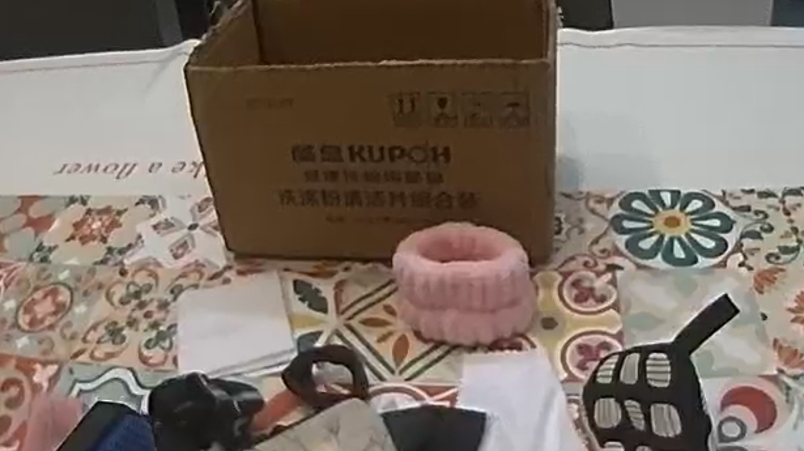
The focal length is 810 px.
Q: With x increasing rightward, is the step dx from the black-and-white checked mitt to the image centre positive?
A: no
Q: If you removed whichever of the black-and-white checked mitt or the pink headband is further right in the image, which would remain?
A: the pink headband
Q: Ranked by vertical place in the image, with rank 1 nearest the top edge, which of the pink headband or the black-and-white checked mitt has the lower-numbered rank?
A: the pink headband
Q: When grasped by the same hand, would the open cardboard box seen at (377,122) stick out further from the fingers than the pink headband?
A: yes
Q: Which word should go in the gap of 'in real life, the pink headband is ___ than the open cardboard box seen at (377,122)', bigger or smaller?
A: smaller
